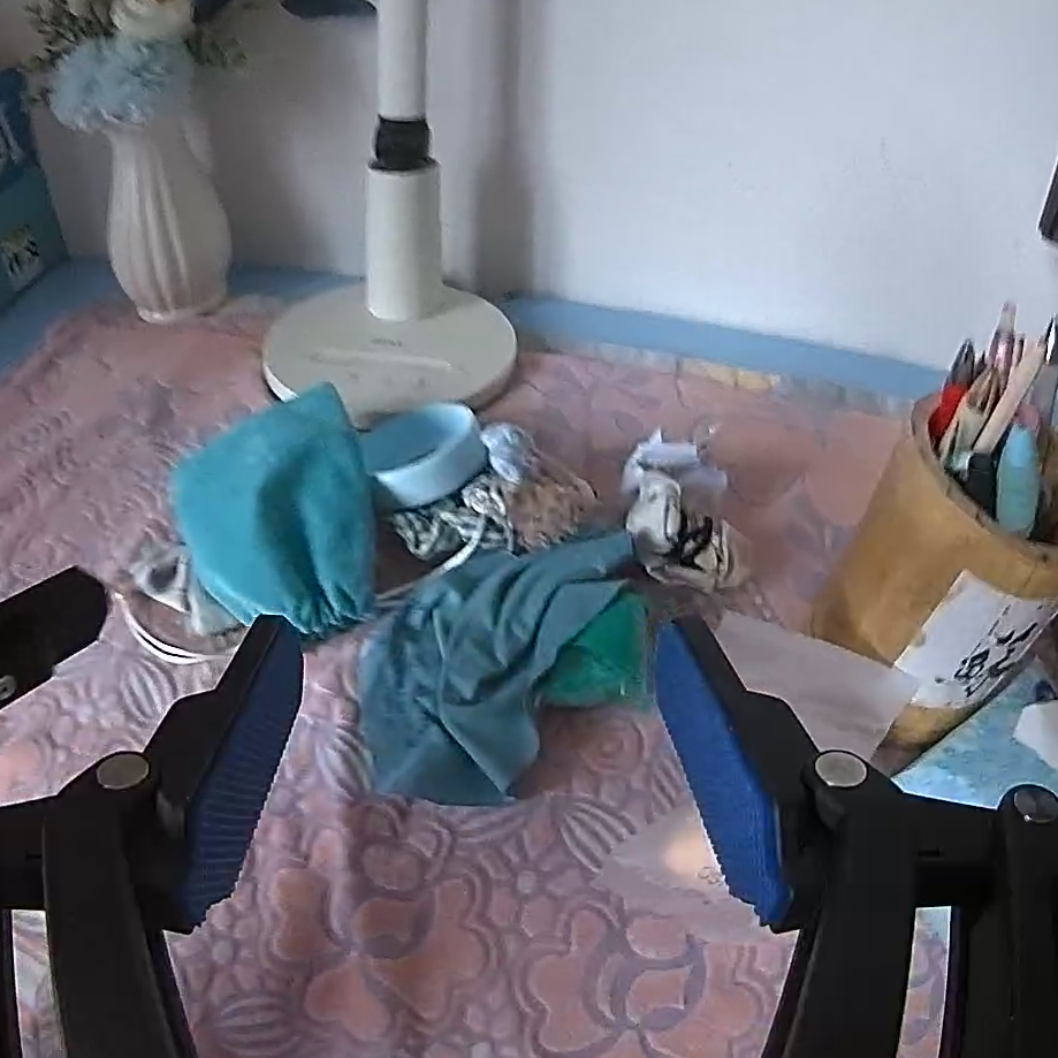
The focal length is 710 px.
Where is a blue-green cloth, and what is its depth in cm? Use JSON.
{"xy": [276, 512], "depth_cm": 29.0}
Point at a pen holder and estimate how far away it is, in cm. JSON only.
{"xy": [935, 590], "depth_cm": 20.3}
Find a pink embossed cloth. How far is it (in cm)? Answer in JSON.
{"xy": [404, 964], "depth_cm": 19.4}
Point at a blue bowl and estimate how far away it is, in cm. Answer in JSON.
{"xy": [423, 455], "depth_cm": 32.5}
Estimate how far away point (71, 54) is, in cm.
35.4
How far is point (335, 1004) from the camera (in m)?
0.182
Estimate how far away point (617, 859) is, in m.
0.221
